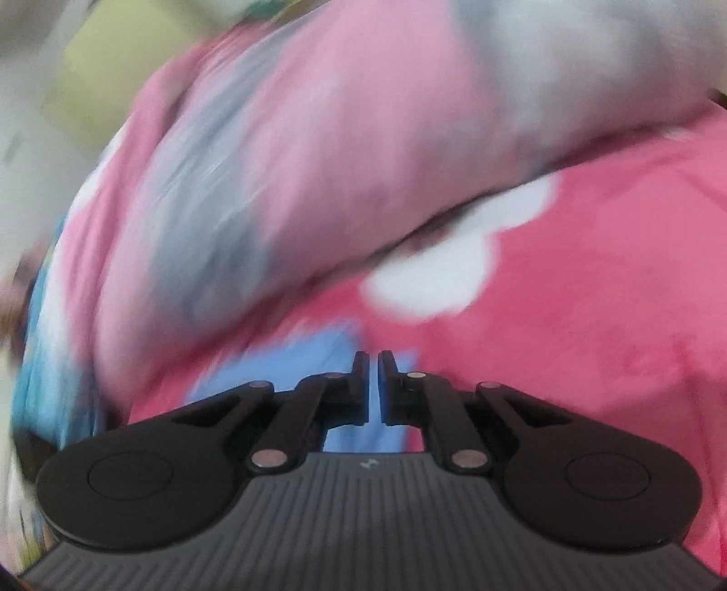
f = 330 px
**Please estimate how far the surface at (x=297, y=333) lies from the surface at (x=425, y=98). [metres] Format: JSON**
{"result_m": 0.212}

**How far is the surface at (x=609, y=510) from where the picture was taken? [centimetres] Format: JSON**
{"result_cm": 3.5}

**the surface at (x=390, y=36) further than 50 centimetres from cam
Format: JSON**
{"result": false}

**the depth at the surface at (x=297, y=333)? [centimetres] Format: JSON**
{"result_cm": 29.2}

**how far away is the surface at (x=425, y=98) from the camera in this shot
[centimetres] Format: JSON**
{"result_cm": 19.2}

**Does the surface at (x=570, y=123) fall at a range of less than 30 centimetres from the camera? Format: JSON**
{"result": true}

